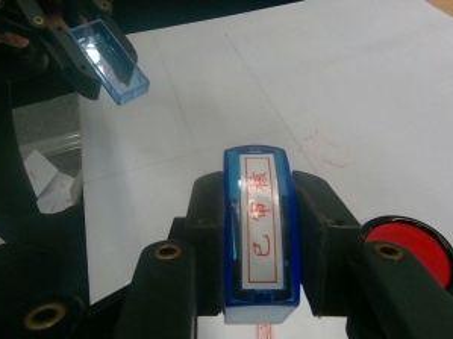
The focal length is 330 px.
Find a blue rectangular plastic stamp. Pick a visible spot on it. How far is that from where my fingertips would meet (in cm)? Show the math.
Where the fingertips would meet: at (254, 200), depth ~ 11.2 cm
Blue rectangular plastic stamp: at (124, 80), depth ~ 19.4 cm
Ahead = object depth - fingertip depth = 19.4 - 11.2 = 8.2 cm
Right of the fingertips ~ -7.0 cm
Down from the fingertips ~ -6.6 cm
Straight-line distance = sqrt(ahead**2 + right**2 + down**2) = sqrt(8.2**2 + (-7.0)**2 + (-6.6)**2) = 12.6 cm
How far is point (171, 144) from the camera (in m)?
0.321
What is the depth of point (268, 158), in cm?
9.4
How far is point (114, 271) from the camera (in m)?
0.243
